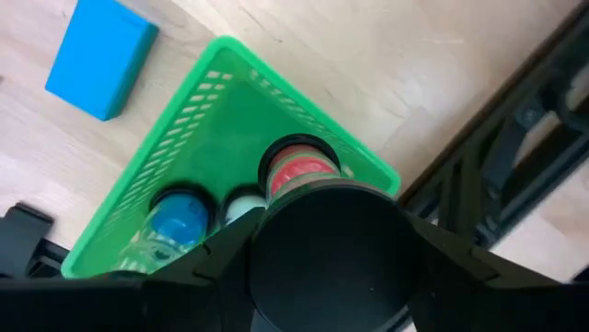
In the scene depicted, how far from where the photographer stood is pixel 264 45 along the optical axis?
0.19 meters

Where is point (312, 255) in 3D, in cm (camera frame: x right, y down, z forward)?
(0.4, 2.2, 7.5)

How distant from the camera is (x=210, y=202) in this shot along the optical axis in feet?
0.70

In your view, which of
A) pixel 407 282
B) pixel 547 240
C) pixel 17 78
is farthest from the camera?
pixel 547 240

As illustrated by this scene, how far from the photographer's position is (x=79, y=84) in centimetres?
17.1

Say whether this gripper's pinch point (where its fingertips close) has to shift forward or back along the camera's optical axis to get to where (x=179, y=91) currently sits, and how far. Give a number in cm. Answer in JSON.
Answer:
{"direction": "forward", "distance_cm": 3.1}

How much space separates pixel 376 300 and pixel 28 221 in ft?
0.80

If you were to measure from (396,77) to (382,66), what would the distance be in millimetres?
12

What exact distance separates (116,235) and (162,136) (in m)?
0.08

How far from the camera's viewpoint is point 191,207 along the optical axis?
0.20m

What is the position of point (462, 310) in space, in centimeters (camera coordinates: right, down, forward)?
(3.6, 3.0, 6.3)

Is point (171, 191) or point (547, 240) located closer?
point (171, 191)

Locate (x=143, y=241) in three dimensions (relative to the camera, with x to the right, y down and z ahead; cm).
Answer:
(-9.0, 4.3, 17.7)

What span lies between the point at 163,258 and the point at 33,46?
0.15 metres

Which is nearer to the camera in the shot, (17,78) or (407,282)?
(407,282)

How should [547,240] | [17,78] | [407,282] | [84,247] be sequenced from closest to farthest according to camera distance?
[407,282]
[84,247]
[17,78]
[547,240]

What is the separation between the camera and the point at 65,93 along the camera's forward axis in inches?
6.75

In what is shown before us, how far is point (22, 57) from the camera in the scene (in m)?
0.18

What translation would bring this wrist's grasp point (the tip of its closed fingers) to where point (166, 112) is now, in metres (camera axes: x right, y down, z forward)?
(-0.072, -0.045, 0.033)

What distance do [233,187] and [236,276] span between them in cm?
14.9

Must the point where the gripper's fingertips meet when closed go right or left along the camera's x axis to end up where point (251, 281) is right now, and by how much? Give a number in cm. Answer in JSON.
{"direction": "left", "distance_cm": 2.1}

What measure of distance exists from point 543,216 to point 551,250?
4.1cm

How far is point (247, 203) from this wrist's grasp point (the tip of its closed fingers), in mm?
104

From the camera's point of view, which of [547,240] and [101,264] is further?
[547,240]

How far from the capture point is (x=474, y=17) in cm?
19.1

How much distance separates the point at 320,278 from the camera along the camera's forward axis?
0.08 meters

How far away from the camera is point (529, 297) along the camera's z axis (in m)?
0.05
